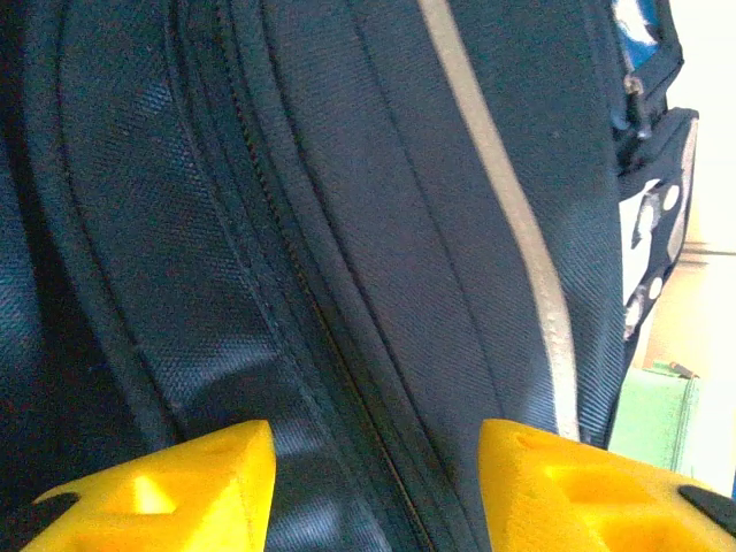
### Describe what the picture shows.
A close-up of a dark navy fabric bag with a zipper and a pale strip, with two yellow gripper fingers at the bottom and a light green item at the right.

### In the wrist cam, what up/down offset separates the end effector's pointing axis from the navy fabric at <346, 230>, in cm? Use signs: + is down.
-4.1

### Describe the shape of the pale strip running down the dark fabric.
long, narrow and slightly curved

### L/R offset to the navy fabric at <346, 230> from the tips, in cm? Positive means right.
-0.6

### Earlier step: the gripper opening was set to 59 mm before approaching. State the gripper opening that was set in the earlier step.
The gripper opening was set to 59 mm.

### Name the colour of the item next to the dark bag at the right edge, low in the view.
light green

